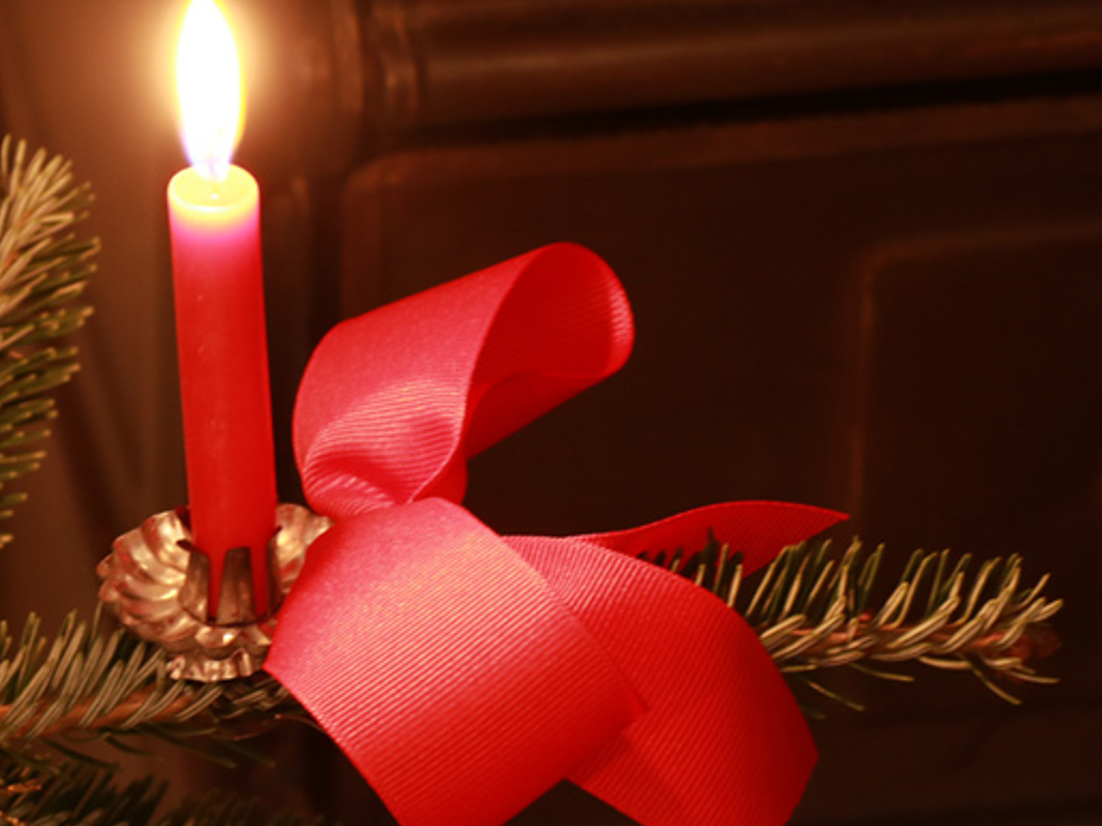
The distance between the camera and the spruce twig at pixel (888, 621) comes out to 413 millimetres.
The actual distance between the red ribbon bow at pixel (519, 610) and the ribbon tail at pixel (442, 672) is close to 14 millimetres.
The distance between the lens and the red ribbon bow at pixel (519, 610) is 391 millimetres.
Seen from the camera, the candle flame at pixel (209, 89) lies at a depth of 389 millimetres.
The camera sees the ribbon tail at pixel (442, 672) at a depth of 388 millimetres.
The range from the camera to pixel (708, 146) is 504 millimetres.
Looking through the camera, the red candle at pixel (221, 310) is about 382 millimetres away.
